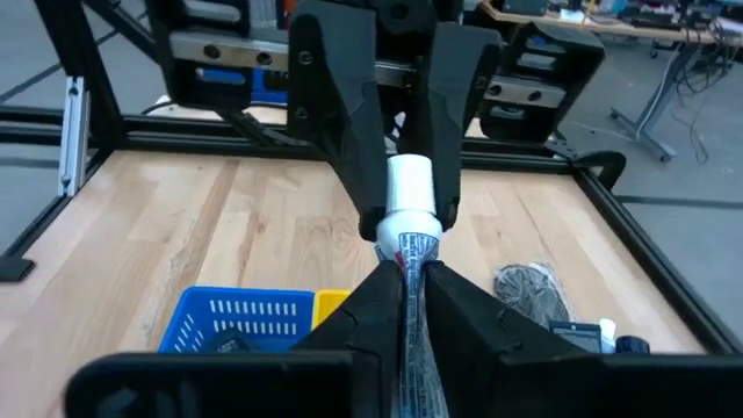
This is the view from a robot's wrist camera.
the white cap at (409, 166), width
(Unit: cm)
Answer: 1.3
